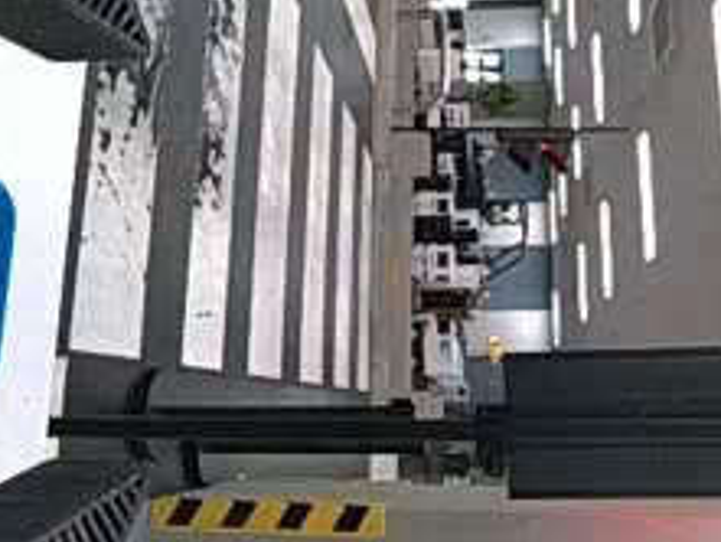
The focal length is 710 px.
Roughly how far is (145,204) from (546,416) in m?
1.493

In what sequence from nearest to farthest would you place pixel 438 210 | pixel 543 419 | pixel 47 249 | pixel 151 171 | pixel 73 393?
1. pixel 47 249
2. pixel 543 419
3. pixel 73 393
4. pixel 151 171
5. pixel 438 210

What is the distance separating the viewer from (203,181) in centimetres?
286.3

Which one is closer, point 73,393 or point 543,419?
point 543,419

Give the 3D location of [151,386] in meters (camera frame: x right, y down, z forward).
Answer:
(-0.696, 0.388, 2.438)

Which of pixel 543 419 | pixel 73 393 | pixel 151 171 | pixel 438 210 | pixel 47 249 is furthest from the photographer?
pixel 438 210

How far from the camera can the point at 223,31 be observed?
119.68 inches

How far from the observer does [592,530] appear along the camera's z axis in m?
2.185

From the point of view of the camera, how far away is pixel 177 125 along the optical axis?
263.4 centimetres

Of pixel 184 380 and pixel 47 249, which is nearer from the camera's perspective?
pixel 47 249

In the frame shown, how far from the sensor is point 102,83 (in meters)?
2.131

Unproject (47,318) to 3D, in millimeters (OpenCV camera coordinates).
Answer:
(-271, 41, 636)

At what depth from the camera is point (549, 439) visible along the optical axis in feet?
5.148

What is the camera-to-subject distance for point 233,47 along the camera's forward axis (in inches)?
124.33

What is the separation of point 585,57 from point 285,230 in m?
4.086

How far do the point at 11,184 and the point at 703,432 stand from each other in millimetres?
1449

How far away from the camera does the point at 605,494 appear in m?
1.563

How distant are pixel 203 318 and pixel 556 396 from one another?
1641 millimetres

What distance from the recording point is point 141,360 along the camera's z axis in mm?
2387

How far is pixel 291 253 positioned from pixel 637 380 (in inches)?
107.22

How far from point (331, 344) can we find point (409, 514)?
2.798 m

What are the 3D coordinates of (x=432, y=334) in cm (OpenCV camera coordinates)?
(79.0, 68.7, 768.4)

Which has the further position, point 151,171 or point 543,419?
point 151,171
